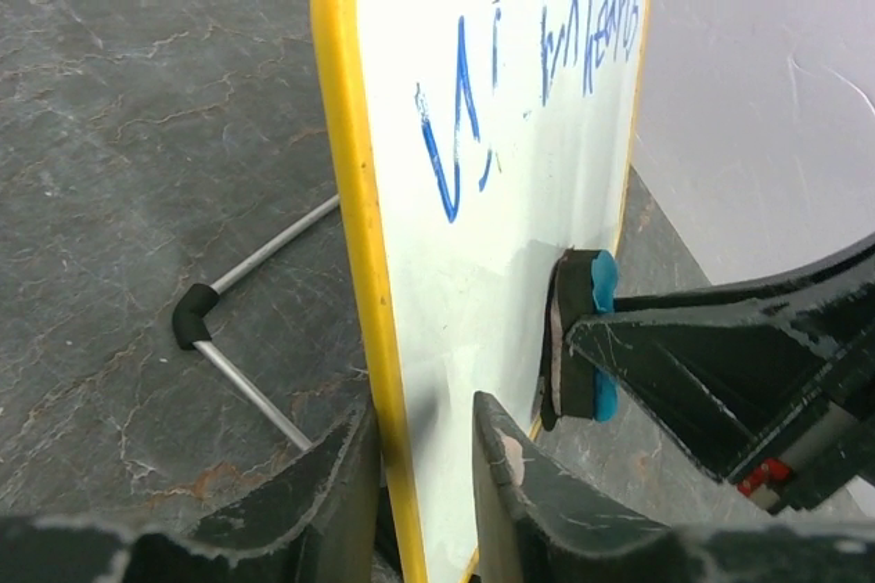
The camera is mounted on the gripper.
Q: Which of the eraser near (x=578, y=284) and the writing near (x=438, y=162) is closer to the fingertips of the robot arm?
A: The writing.
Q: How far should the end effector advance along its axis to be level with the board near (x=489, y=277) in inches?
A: Approximately 1.6 in.
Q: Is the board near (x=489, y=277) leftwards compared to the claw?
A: No.
